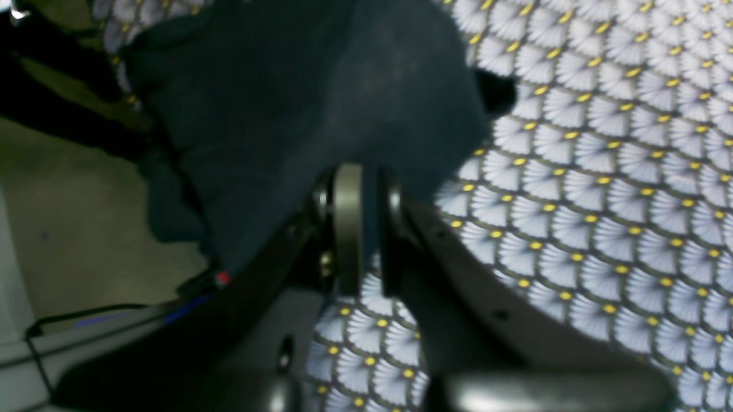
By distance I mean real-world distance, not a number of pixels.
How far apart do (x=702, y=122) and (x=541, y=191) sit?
4.61 inches

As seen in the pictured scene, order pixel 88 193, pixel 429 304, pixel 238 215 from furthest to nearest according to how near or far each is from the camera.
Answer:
pixel 88 193 > pixel 238 215 > pixel 429 304

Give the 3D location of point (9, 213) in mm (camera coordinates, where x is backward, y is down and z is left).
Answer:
(-1046, 22, 1218)

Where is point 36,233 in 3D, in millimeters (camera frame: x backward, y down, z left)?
(-1031, 89, 1103)

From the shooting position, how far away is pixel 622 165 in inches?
8.34

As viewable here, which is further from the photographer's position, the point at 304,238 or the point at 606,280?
the point at 606,280

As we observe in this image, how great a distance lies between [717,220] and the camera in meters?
0.206

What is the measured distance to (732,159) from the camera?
0.207 metres

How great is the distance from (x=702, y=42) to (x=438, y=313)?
292 mm

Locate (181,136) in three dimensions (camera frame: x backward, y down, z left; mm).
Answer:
(-211, -47, 126)

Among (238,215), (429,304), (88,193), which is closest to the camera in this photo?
(429,304)

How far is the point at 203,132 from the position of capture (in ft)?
0.697

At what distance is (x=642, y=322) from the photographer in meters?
0.208

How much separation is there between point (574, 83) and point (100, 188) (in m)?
1.306

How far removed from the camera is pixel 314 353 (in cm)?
22.2

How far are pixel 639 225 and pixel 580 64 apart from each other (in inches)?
4.60

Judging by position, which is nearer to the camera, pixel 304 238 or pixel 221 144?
pixel 304 238

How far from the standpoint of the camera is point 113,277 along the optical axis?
3.290 feet

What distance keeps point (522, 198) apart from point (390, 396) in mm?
165

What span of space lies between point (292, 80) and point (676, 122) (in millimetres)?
262

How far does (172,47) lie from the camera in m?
0.220

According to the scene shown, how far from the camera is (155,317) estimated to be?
25.4cm
